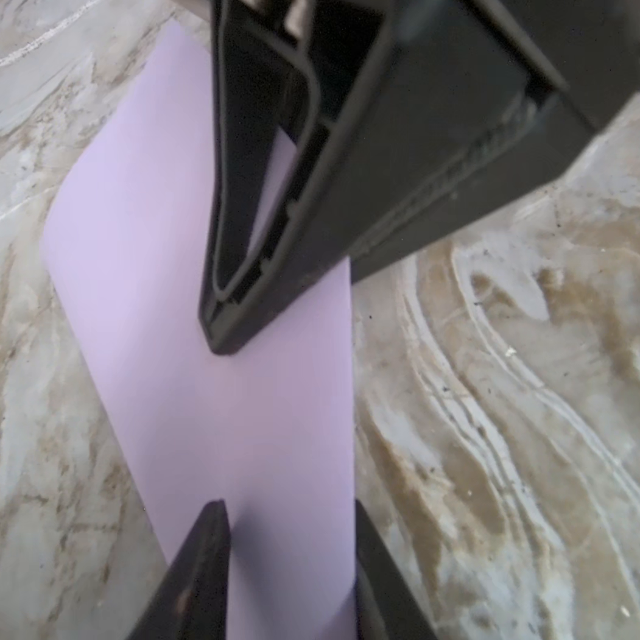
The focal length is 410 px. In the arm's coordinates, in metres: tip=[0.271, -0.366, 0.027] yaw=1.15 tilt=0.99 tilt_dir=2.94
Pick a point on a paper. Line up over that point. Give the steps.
Paper: pixel (151, 263)
Spot straight below the gripper: (280, 532)
Gap right in the image: about -0.043 m
Gap up in the image: about 0.074 m
Image right, in the arm's axes = (cos(yaw), sin(yaw)) = (cos(1.15), sin(1.15)) = (0.408, 0.913)
Image up, in the arm's axes = (-sin(yaw), cos(yaw)) = (-0.913, 0.408)
Move = gap right * image right + gap up * image up = -0.043 * (0.408, 0.913) + 0.074 * (-0.913, 0.408) = (-0.085, -0.009) m
Goal = tip + move = (0.271, -0.366) + (-0.085, -0.009) = (0.186, -0.375) m
Distance to move = sqrt((-0.085)^2 + (-0.009)^2) = 0.085 m
Lined up before moving (within 0.02 m)? 0.085 >= 0.02, so no
